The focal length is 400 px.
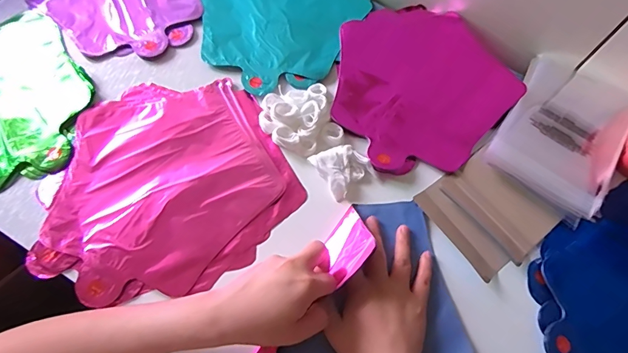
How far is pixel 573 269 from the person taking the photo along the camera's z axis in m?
0.426

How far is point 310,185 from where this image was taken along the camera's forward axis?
450mm

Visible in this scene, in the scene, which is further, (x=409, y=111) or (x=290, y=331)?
(x=409, y=111)

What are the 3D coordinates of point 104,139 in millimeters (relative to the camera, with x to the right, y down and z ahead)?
(-242, -43, 460)

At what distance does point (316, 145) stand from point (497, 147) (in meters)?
0.207

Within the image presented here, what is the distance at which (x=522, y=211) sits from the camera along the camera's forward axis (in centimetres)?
45.2

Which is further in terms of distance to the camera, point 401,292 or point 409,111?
point 409,111

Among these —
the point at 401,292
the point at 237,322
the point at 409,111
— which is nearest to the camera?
the point at 237,322

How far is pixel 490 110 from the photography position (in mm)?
497

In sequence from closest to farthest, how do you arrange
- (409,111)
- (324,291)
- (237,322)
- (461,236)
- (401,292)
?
(237,322)
(324,291)
(401,292)
(461,236)
(409,111)

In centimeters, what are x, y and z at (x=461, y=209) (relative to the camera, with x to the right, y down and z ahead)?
(16.6, 3.7, 44.8)

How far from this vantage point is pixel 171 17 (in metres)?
0.535

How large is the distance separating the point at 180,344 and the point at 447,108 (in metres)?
0.392

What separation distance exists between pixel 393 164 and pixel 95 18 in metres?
0.436

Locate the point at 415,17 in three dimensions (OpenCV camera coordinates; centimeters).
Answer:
(14.4, -22.5, 56.4)

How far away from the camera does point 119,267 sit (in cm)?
40.1

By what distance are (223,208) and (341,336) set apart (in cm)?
18.1

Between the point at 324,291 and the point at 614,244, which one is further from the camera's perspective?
the point at 614,244

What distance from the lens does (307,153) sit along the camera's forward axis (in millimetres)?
459

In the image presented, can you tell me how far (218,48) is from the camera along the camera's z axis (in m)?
0.515

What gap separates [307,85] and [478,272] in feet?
0.957

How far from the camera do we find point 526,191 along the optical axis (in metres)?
0.462
